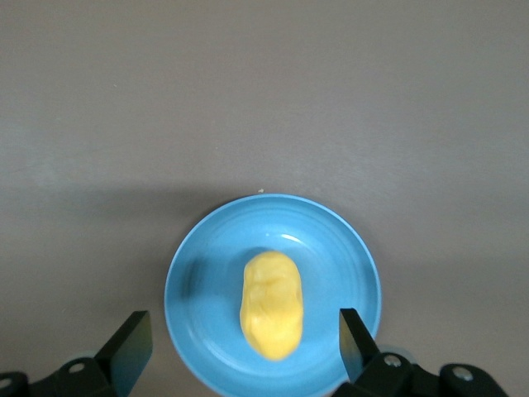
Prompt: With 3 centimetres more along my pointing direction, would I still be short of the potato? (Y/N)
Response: Y

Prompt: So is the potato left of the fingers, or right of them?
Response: right

